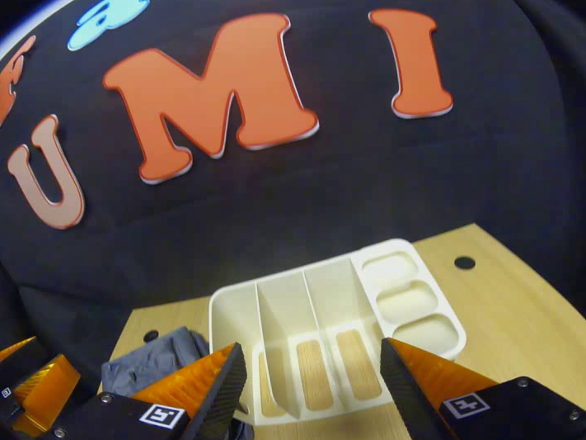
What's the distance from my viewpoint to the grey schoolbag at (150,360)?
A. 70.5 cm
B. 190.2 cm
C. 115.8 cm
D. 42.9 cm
D.
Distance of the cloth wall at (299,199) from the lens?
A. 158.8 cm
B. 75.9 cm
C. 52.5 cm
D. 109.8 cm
C.
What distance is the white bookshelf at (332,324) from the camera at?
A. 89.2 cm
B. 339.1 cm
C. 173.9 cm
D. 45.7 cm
D.
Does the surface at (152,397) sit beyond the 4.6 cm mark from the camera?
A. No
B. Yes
B.
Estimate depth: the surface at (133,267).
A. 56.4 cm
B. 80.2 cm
A.
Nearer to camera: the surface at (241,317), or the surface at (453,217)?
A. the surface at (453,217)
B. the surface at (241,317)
B.
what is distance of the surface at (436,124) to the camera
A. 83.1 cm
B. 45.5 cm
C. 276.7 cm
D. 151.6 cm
B.
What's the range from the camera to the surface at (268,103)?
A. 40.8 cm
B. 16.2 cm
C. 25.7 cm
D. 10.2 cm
A.
